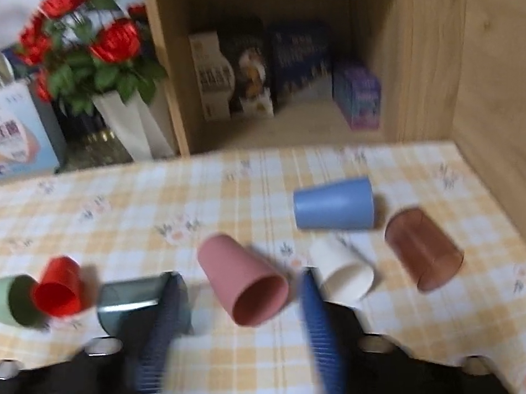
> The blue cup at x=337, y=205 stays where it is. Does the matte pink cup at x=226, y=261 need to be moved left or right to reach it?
right
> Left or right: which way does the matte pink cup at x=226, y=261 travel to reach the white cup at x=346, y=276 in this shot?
right
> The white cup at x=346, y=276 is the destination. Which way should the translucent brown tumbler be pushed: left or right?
left
